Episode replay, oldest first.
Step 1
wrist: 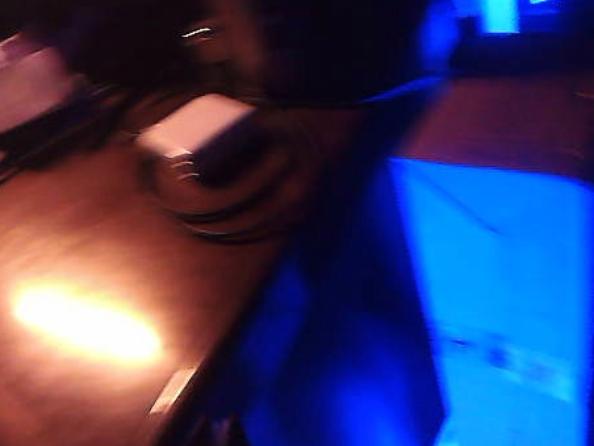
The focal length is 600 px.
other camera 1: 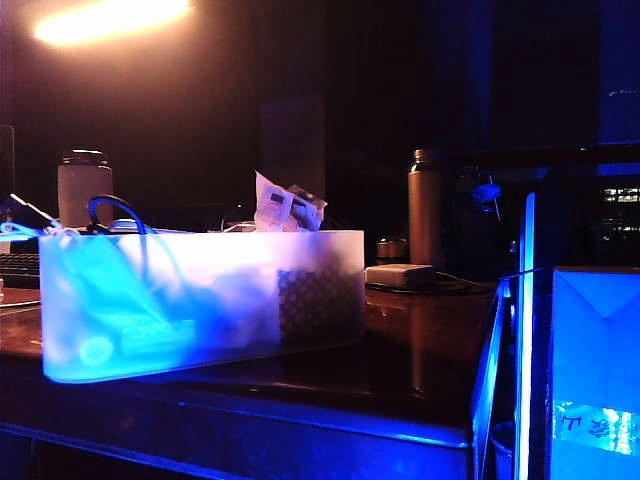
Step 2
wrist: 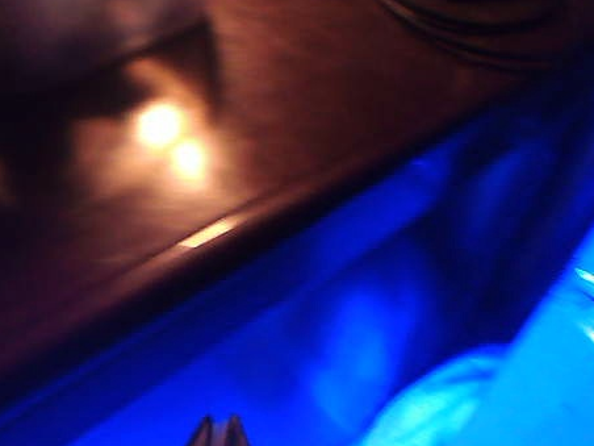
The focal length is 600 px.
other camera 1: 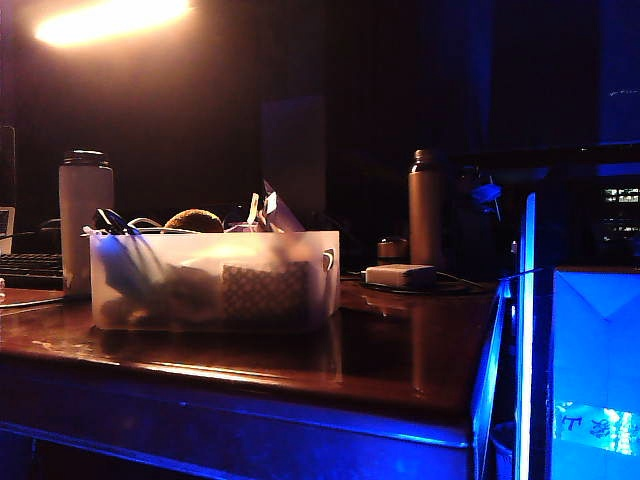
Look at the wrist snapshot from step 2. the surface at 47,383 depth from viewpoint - 7.7 inches.
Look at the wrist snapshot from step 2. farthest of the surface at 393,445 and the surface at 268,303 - The surface at 393,445.
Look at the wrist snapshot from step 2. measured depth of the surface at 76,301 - 8.1 inches.
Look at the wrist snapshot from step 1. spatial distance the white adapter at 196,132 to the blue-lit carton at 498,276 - 10.7 inches.
